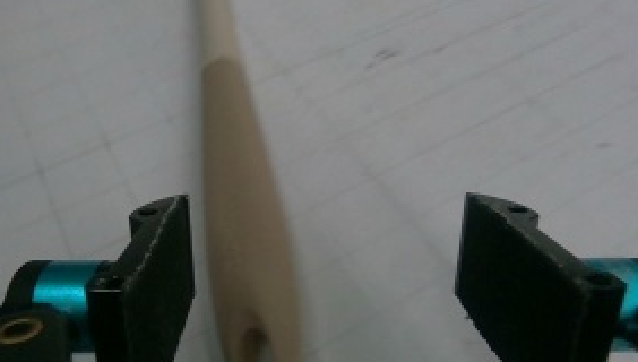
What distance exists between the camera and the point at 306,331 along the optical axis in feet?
0.430

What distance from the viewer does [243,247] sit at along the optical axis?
0.461 feet

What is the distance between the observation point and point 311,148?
6.69 inches

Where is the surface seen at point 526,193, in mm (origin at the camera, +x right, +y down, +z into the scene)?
(66, 4, 163)

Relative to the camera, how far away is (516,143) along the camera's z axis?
0.176 m

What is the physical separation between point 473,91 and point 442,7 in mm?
52

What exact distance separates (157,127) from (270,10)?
79 millimetres

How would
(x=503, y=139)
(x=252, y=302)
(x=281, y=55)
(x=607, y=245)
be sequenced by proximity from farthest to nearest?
(x=281, y=55)
(x=503, y=139)
(x=607, y=245)
(x=252, y=302)

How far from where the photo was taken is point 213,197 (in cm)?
15.2

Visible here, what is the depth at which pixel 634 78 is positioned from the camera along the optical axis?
19.9cm

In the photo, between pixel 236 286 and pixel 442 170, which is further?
pixel 442 170

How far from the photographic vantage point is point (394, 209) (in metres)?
0.157

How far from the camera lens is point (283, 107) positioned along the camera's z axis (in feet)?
0.595

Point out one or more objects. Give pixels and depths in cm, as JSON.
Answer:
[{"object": "darker tan grip", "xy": [249, 270], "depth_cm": 13.6}]

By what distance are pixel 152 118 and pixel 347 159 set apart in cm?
7.2

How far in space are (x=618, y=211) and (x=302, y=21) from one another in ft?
0.448

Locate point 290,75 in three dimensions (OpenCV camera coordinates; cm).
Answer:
(-1.1, -4.0, 19.1)
